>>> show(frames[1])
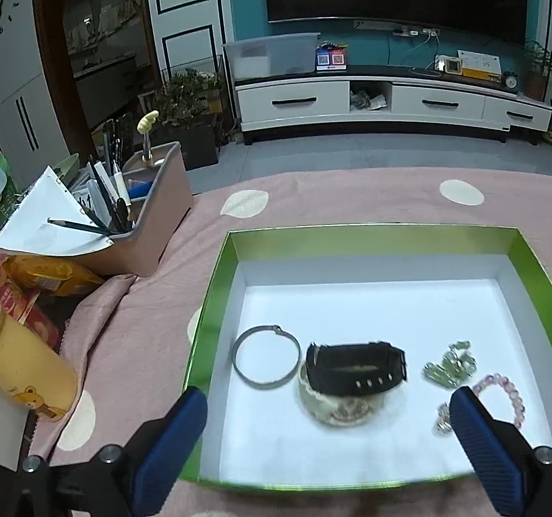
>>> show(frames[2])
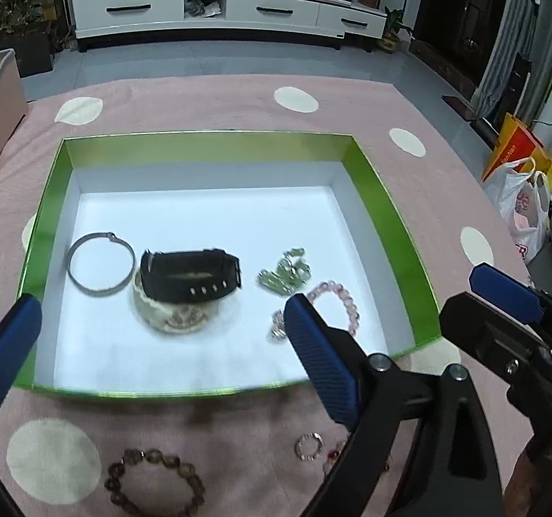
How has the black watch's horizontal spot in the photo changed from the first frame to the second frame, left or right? left
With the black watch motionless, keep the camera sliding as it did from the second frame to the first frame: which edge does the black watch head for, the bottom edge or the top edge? the bottom edge
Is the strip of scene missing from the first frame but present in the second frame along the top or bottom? bottom
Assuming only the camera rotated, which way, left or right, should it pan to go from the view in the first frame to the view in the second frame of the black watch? right
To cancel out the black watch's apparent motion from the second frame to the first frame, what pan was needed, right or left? right
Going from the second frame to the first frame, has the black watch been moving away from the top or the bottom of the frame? the top
